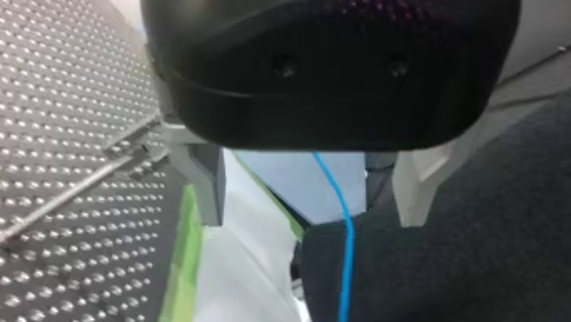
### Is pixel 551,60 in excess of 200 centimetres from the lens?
No.

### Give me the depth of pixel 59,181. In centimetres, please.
That's 41.7 centimetres.

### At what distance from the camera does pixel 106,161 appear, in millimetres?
490 millimetres, roughly.

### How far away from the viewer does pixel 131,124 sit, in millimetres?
Roughly 576 millimetres from the viewpoint.

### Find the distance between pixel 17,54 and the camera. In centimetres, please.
Close to 45.7 centimetres.

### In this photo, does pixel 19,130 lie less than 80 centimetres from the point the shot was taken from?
Yes.

